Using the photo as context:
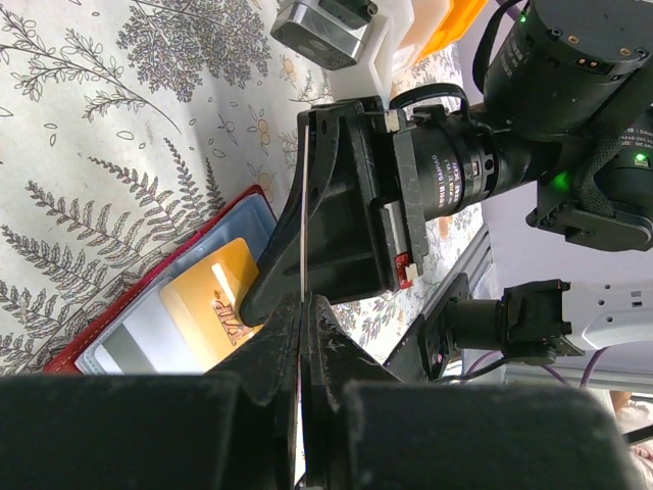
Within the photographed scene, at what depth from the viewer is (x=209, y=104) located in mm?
247

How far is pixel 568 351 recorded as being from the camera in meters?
0.467

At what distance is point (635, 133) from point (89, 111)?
0.277 metres

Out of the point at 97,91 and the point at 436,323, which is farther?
the point at 436,323

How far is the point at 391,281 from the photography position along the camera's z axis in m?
0.232

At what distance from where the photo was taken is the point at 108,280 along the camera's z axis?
0.188 metres

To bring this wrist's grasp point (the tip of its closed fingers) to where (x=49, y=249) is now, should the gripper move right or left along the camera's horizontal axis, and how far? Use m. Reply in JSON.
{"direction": "left", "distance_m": 0.101}

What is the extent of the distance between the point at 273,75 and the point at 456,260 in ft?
1.430

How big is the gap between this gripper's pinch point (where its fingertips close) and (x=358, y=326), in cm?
23.8

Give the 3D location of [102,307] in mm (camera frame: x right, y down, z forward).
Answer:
(-97, 27, 184)

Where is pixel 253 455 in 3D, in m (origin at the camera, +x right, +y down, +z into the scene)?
(-0.008, 0.023, 0.048)

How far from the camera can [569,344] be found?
18.07 inches

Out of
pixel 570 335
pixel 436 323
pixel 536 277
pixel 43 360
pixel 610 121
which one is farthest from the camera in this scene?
pixel 536 277

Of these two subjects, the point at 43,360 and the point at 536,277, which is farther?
the point at 536,277

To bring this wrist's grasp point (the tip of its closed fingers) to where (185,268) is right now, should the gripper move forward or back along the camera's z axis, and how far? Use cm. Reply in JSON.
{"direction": "forward", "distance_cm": 7.2}

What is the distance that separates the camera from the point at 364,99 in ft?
0.721

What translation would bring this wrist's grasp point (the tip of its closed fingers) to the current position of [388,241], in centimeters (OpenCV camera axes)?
(3.9, -2.2, 7.4)

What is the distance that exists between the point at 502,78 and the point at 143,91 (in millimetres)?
176

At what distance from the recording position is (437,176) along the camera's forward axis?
0.768 feet

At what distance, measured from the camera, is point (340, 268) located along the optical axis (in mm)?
241

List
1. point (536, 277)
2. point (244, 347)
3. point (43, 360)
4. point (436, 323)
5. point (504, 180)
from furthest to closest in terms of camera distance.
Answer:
point (536, 277), point (436, 323), point (504, 180), point (43, 360), point (244, 347)

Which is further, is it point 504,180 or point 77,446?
point 504,180

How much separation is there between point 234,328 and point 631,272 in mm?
745

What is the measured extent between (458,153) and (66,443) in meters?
0.234

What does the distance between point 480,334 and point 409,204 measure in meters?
0.365

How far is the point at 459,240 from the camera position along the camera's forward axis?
2.182 feet

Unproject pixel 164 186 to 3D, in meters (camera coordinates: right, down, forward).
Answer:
(-0.081, -0.029, 0.217)
